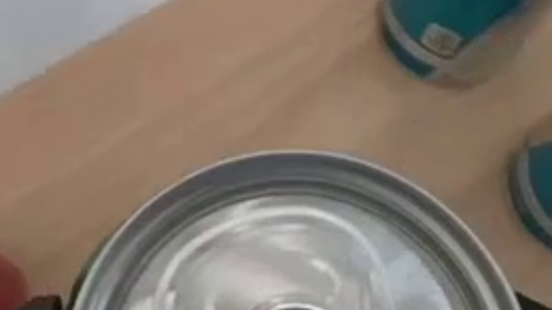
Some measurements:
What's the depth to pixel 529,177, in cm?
23.5
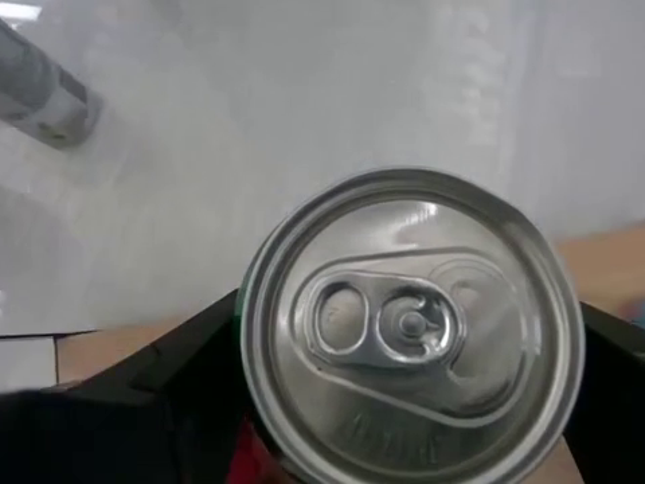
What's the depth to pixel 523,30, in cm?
33.4
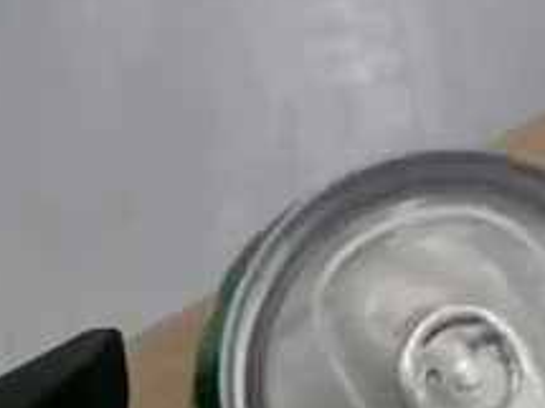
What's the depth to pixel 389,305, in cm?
9.5
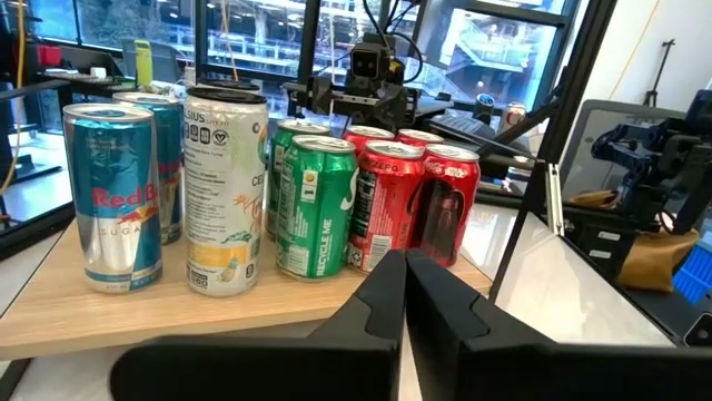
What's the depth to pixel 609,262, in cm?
78.2
